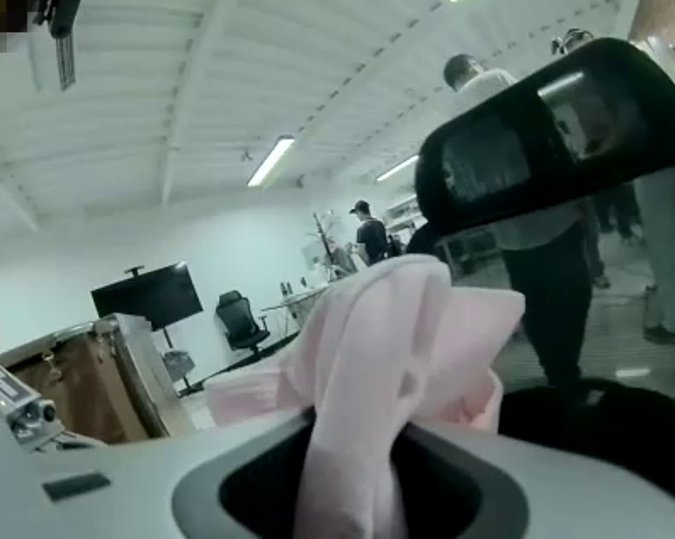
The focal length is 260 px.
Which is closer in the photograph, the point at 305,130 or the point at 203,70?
the point at 203,70

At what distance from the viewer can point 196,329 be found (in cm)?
339.2

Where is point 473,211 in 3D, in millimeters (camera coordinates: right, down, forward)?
(195, -85, 337)

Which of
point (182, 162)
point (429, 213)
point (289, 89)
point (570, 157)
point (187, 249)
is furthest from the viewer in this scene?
point (187, 249)

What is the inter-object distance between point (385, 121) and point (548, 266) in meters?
4.385

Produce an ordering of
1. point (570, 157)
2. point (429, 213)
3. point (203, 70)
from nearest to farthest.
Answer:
point (570, 157) < point (429, 213) < point (203, 70)

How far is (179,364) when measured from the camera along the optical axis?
8.907ft

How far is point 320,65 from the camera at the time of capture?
87.28 inches

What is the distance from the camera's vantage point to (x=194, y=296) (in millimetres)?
3117

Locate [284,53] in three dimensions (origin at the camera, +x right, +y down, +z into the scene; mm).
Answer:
(-500, -1948, 1916)

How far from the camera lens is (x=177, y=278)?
3.031 meters

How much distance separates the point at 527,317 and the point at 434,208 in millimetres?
206

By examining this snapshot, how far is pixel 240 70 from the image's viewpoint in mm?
1937

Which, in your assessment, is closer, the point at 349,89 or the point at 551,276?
the point at 551,276

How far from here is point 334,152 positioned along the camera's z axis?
4.427 meters

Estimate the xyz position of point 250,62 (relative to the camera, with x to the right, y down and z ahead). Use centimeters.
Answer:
(-79.0, -183.6, 187.8)

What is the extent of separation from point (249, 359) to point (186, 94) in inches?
134.71

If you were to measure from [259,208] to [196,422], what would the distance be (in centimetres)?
346.8

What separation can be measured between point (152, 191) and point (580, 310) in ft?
14.570

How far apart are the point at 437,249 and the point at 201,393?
3.644 meters

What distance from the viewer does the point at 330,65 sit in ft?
7.393

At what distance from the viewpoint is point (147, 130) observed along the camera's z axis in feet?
6.945

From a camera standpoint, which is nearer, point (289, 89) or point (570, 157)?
point (570, 157)
